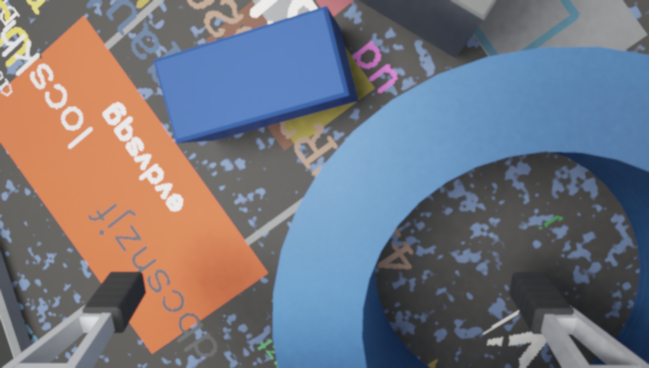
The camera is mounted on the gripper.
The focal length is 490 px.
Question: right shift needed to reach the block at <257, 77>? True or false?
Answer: false

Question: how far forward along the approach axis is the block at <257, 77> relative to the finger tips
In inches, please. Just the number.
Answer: 0.6

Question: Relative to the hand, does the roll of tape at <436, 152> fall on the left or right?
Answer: right

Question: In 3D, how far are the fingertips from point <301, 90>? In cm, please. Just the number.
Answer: 5.0

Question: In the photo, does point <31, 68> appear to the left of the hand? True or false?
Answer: true

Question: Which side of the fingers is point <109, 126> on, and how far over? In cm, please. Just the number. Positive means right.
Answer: -7.2

